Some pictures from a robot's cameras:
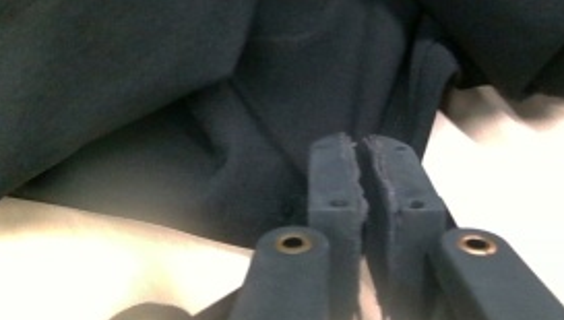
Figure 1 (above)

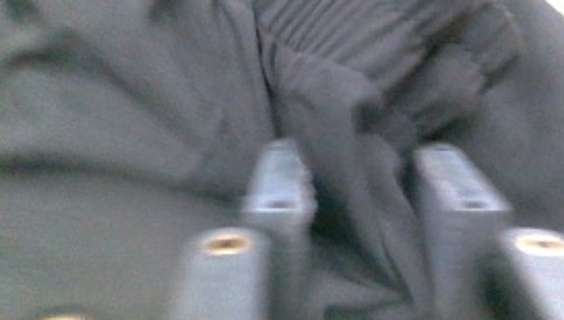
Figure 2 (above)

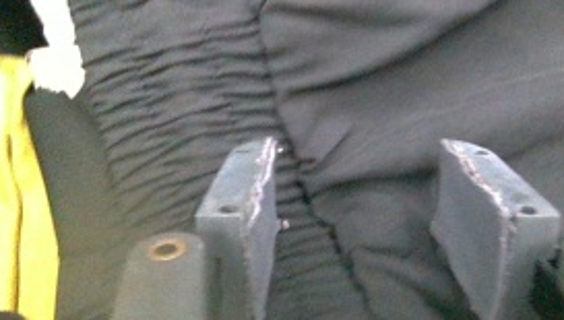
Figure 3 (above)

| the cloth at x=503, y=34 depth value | 16.7 centimetres |
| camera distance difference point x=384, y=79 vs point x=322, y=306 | 4.6 centimetres |
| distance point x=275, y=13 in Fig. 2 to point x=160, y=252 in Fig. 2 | 7.1 centimetres |
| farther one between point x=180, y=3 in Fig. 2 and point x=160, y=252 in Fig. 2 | Point x=180, y=3 in Fig. 2 |
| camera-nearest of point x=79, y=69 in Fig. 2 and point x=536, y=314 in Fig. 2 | Point x=536, y=314 in Fig. 2 |
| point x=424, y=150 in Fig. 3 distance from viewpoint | 15.7 centimetres |
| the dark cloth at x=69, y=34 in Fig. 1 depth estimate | 14.1 centimetres |
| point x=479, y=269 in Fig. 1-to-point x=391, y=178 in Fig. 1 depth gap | 2.3 centimetres |
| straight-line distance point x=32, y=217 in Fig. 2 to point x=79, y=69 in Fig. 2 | 4.6 centimetres |
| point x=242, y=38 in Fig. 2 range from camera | 12.7 centimetres |
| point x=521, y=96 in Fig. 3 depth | 15.7 centimetres |
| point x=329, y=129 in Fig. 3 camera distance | 16.9 centimetres |
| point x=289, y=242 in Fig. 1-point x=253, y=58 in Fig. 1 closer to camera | Point x=289, y=242 in Fig. 1 |
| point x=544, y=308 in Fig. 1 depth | 5.8 centimetres |
